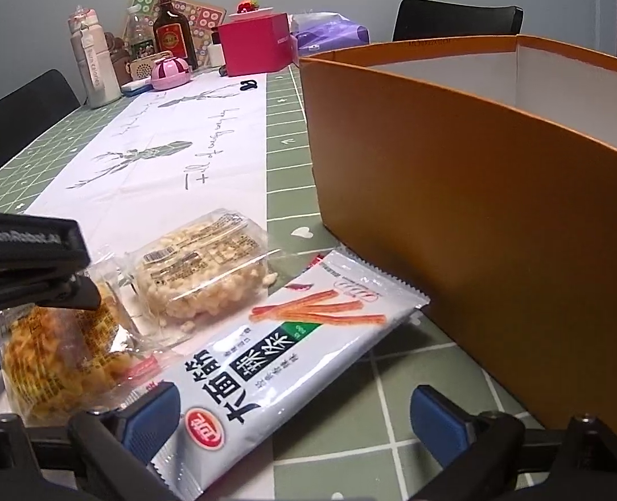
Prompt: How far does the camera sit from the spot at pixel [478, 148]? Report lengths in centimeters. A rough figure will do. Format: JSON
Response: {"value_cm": 14}

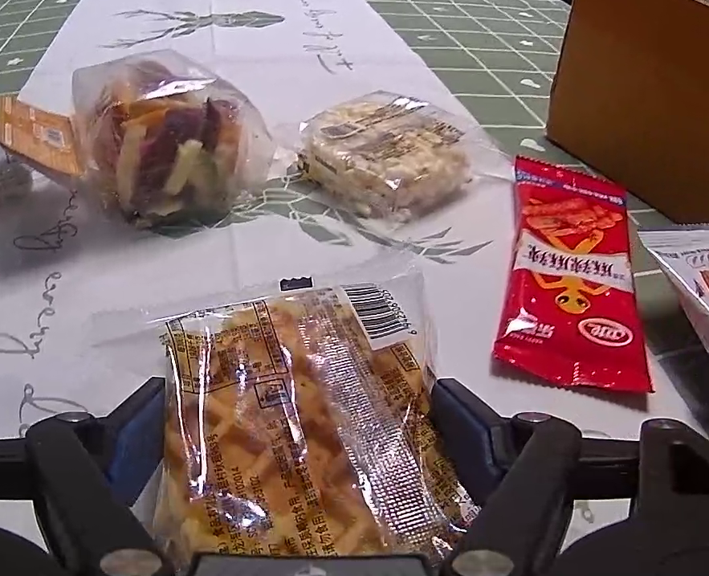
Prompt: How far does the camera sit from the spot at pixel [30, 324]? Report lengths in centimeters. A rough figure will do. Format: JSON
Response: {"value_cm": 20}

